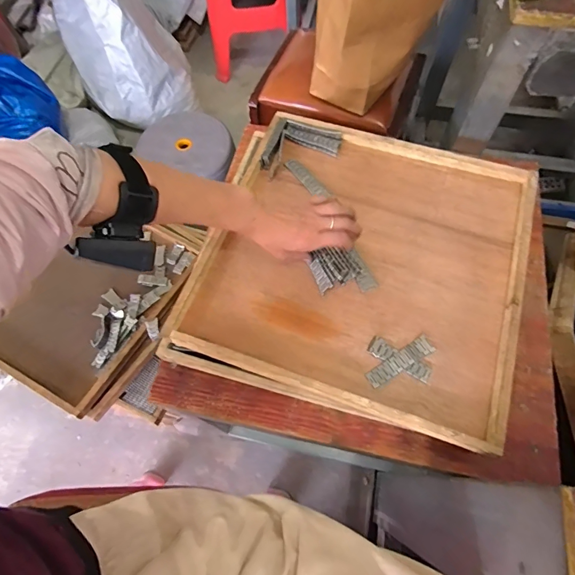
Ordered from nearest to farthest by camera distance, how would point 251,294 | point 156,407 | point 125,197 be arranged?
point 125,197 → point 251,294 → point 156,407

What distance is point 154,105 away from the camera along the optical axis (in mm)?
1306

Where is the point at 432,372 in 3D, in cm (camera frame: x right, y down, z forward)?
(17.2, 10.0, 46.0)

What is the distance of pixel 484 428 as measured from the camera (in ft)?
1.396

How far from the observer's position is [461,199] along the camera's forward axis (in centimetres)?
57.7

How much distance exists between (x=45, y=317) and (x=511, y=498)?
0.814 m

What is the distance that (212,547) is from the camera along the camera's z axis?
39.1cm

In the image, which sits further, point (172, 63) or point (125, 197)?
point (172, 63)

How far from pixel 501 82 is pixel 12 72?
122.9 cm

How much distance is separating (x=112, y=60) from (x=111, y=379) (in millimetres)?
1030

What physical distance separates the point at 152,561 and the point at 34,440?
81.5 centimetres

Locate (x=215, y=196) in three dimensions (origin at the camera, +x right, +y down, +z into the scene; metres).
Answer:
(-0.075, -0.094, 0.403)

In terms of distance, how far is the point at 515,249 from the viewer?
52.1 centimetres

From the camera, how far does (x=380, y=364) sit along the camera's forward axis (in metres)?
0.463

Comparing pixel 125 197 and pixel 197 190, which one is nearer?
pixel 125 197

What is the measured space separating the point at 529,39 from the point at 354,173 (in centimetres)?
26.5

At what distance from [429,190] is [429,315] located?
0.657ft

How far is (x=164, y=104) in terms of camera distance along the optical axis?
51.97 inches

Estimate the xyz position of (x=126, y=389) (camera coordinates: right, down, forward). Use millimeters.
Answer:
(-306, 194, 739)

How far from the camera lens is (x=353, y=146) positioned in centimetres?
61.1

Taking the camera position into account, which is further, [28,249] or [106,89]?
[106,89]

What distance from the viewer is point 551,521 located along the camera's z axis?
0.853 feet

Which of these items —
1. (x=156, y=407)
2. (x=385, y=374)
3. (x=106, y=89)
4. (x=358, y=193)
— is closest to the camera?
(x=385, y=374)
